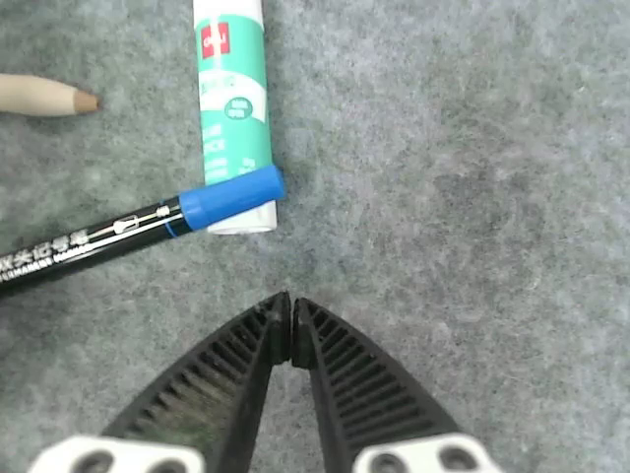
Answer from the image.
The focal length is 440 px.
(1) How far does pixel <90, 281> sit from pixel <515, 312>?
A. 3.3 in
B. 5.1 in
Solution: B
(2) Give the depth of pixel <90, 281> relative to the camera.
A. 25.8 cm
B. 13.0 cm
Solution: B
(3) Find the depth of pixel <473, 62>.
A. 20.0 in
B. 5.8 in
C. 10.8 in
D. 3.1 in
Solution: B
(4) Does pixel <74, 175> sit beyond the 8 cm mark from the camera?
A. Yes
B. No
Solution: A
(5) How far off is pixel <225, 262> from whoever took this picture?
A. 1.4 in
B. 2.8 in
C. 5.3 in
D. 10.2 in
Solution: C
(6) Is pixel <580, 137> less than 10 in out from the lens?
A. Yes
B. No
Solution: A
